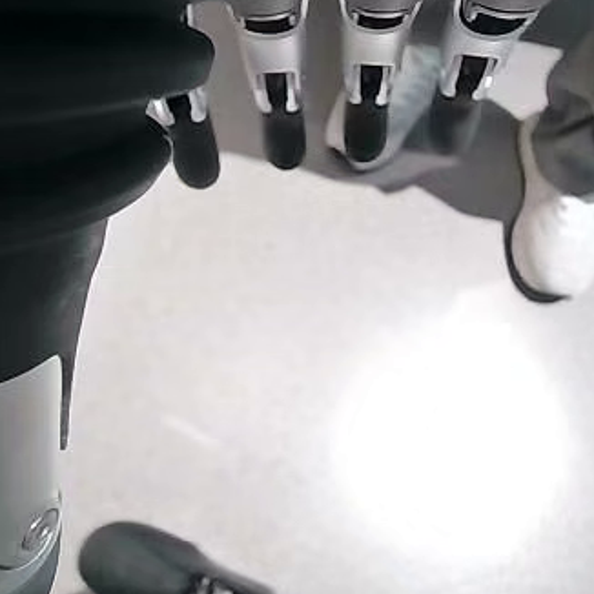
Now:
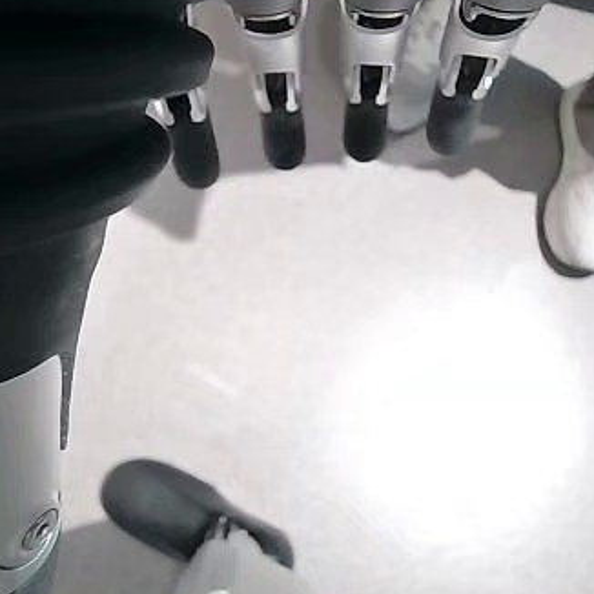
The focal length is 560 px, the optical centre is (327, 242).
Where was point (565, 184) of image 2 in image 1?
[529, 213]
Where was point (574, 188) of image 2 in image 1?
[538, 216]
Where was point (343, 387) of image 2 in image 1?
[324, 430]
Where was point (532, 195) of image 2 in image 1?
[499, 226]
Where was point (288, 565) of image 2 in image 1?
out of view
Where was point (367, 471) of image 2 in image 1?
[353, 515]
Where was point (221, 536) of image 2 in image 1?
out of view
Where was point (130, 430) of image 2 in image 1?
[107, 491]
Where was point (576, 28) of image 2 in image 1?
[529, 62]
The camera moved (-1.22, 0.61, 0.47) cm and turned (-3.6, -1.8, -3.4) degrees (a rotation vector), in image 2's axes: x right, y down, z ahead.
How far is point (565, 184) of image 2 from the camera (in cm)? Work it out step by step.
Match in image 1: (529, 213)
Lens distortion: small
With the camera's turn undone = (529, 213) rotated by (3.6, 1.8, 3.4) degrees = (553, 190)
Parallax in x = 553 − 565 = -12 px
Pixels from centre = 553 − 327 = 226 px
Depth = (focal length × move right − pixels from centre × move ahead) ÷ parallax = (560 × (-1.22) − 226 × 0.47) ÷ (-12) = (-683.2 − 106.22) ÷ (-12) = -789.42 ÷ (-12) = 65.8 cm
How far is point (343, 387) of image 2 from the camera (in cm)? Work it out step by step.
Match in image 1: (324, 430)
Lens distortion: small
With the camera's turn undone = (324, 430) rotated by (3.6, 1.8, 3.4) degrees = (332, 392)
Parallax in x = 332 − 343 = -11 px
Pixels from centre = 332 − 327 = 5 px
Depth = (focal length × move right − pixels from centre × move ahead) ÷ parallax = (560 × (-1.22) − 5 × 0.47) ÷ (-11) = (-683.2 − 2.35) ÷ (-11) = -685.55 ÷ (-11) = 62.3 cm
